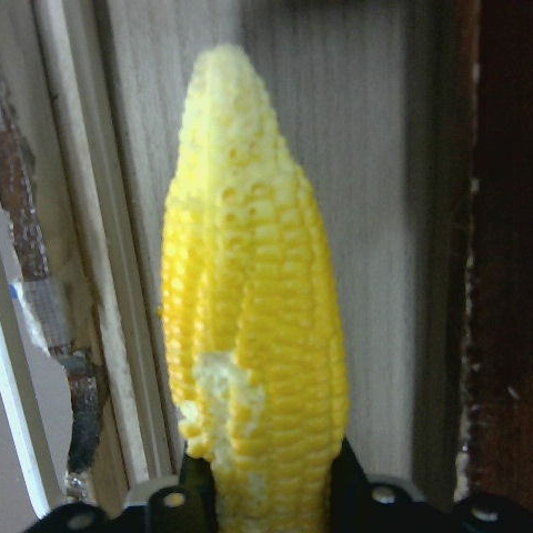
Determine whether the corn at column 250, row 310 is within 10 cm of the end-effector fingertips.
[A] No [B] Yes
B
